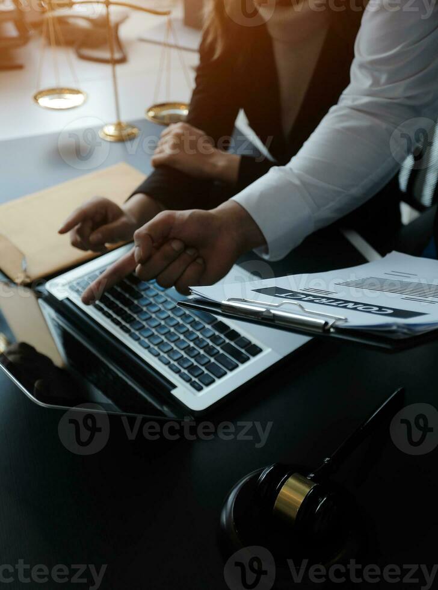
Question: What depth would a depth sensor at the camera report for the scale pan at pixel (59, 98)?
Answer: About 1379 millimeters.

Question: between the shirt cuff and the black suit jacket at pixel (262, 115) which is further from camera
Answer: The black suit jacket.

Question: Distance of the laptop keyboard from the lens?
Answer: About 903 millimeters.

Question: How far into the scene is the surface at (35, 427), counting from the camera?
Answer: About 834 millimeters.

Question: which one is more distant the metal clipboard clip or the black blazer sleeve at pixel (207, 119)
Answer: The black blazer sleeve.

Question: Given 1300 millimeters, is the surface at (15, 361) nearer the camera than that?
Answer: Yep.

Question: Determine whether the surface at (241, 372) is located at a distance greater than 2000 millimeters from the camera.
Answer: Nope.

Question: How much is the distance from the black suit jacket at pixel (262, 115) to the laptop keyboard at pixel (174, 332)?
Answer: About 549 millimeters.

